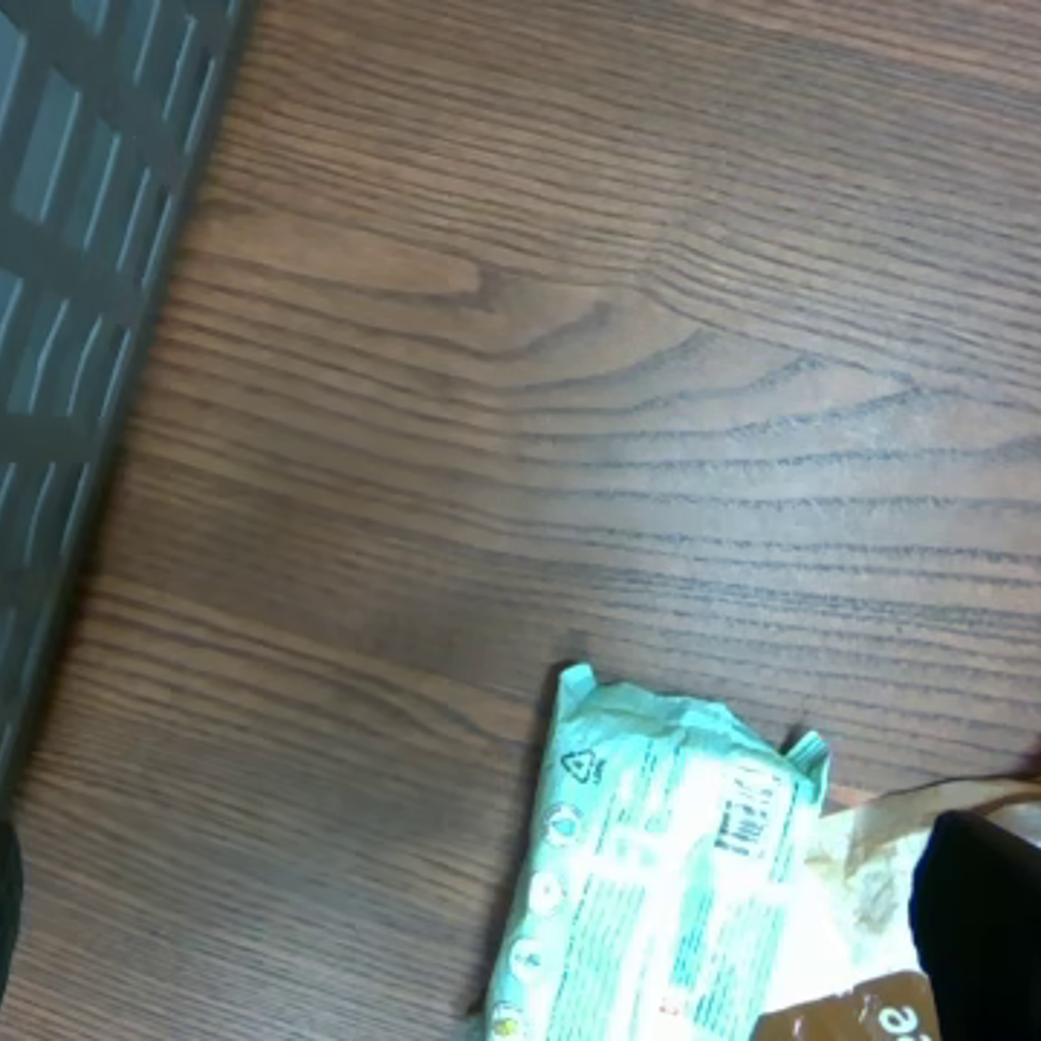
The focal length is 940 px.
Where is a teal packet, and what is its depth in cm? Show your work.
Position in the image: (675, 811)
Endpoints: (529, 849), (786, 907)
Apparent span = sqrt((786 - 529)**2 + (907 - 849)**2) = 263 px
Physical span ~ 7.2 cm
Depth = focal length * physical span / apparent span = 940 * 7.2 / 263 = 25.7 cm
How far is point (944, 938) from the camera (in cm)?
9.0
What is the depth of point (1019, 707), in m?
0.273
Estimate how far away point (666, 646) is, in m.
0.280
